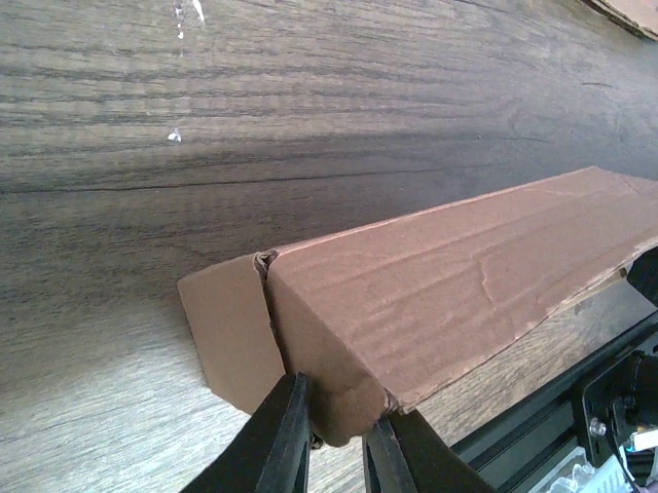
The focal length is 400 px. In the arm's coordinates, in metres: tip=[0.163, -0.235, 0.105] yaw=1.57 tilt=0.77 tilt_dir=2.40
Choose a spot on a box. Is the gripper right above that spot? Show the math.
Box: pixel (387, 308)
Spot straight below the gripper: (335, 396)
Gap right in the image ≈ 0.008 m
Gap up in the image ≈ 0.021 m
Image right, in the arm's axes = (cos(yaw), sin(yaw)) = (cos(1.57), sin(1.57)) = (0.001, 1.000)
Image up, in the arm's axes = (-sin(yaw), cos(yaw)) = (-1.000, 0.001)
Move = gap right * image right + gap up * image up = 0.008 * (0.001, 1.000) + 0.021 * (-1.000, 0.001) = (-0.021, 0.008) m
New position = tip + move = (0.163, -0.235) + (-0.021, 0.008) = (0.142, -0.227) m
Distance to move = sqrt((-0.021)^2 + 0.008^2) = 0.022 m
Lined up (within 0.02 m)? 0.022 >= 0.02, so no
